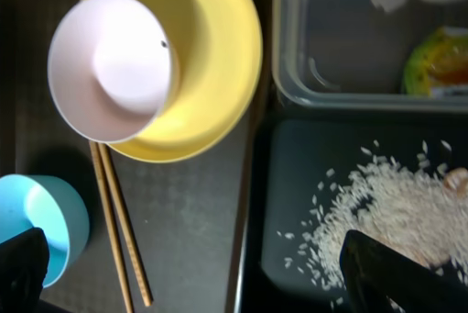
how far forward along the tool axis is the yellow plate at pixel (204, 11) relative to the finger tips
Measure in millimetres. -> 209
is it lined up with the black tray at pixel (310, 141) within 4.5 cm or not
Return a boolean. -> false
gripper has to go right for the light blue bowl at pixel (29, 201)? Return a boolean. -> false
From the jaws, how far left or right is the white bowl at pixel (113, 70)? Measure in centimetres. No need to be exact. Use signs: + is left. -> +8
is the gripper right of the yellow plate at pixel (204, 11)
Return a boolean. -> false
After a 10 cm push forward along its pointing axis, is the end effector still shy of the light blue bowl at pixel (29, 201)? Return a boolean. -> true
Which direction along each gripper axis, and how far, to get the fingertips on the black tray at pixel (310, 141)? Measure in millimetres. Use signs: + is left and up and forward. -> [-96, -26, +150]
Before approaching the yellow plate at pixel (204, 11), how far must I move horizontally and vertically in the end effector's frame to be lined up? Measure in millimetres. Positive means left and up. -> [-11, +71]
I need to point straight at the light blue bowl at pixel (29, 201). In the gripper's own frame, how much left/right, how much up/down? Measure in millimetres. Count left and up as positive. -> [+193, -134]
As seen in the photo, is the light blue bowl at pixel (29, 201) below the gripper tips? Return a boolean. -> false
